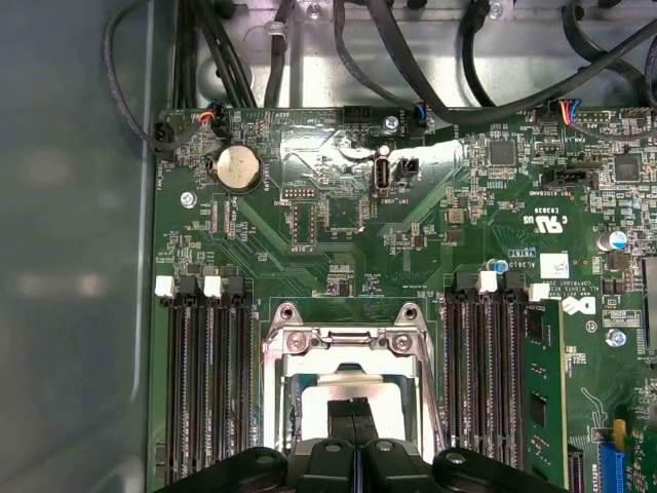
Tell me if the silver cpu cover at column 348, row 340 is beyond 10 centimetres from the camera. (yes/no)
Yes

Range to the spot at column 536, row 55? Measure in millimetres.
206 millimetres

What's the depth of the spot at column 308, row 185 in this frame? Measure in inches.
7.5 inches

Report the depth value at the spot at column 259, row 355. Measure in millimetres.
183 millimetres

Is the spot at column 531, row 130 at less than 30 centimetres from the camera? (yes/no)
Yes

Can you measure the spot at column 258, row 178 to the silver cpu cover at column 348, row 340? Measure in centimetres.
8.4 centimetres

